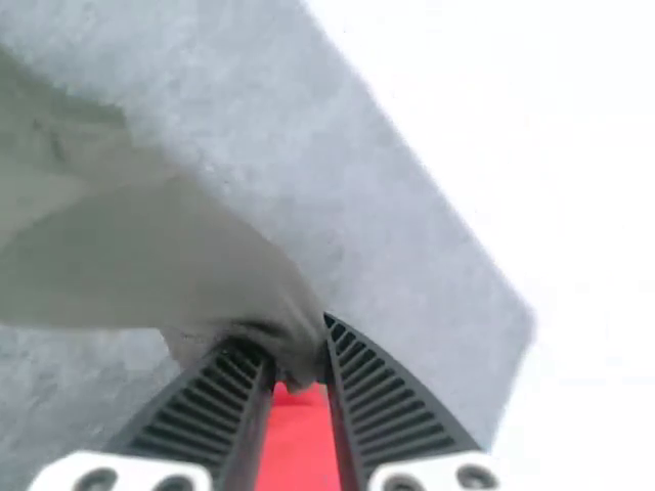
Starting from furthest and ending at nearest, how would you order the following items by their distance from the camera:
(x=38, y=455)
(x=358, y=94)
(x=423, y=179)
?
(x=423, y=179), (x=358, y=94), (x=38, y=455)

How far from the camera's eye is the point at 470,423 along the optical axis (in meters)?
0.54

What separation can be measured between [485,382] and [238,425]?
527 millimetres

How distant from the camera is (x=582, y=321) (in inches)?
23.35

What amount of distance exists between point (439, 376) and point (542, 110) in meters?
0.29

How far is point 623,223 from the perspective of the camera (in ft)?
1.57

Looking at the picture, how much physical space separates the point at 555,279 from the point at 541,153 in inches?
7.79

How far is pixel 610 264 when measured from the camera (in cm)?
52.2

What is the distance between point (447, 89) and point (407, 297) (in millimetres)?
212

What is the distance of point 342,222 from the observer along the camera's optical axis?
0.44 m

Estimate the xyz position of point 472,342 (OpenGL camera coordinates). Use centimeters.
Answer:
(16.0, -11.5, -55.1)

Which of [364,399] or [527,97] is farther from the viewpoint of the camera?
[527,97]

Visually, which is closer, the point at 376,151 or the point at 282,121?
the point at 282,121

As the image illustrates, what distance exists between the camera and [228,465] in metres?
0.08

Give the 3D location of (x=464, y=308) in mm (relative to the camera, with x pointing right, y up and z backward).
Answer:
(149, -74, -545)

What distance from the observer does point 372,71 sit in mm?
464

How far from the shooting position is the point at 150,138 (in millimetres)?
331

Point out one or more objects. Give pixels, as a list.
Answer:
- dark shirt (133, 257)
